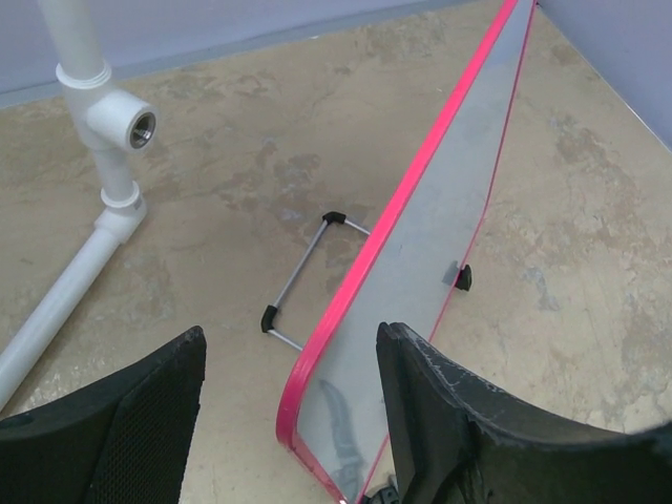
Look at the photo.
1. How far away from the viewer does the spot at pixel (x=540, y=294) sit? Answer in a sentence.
In camera coordinates, the spot at pixel (x=540, y=294) has a depth of 0.513 m.
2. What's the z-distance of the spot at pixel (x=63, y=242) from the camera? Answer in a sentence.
By my estimate, the spot at pixel (x=63, y=242) is 0.424 m from the camera.
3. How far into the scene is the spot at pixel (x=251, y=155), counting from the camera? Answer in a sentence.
Seen from the camera, the spot at pixel (x=251, y=155) lies at a depth of 0.513 m.
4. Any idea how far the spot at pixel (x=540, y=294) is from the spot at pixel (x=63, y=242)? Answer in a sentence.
A string stretched from the spot at pixel (x=540, y=294) to the spot at pixel (x=63, y=242) would measure 0.504 m.
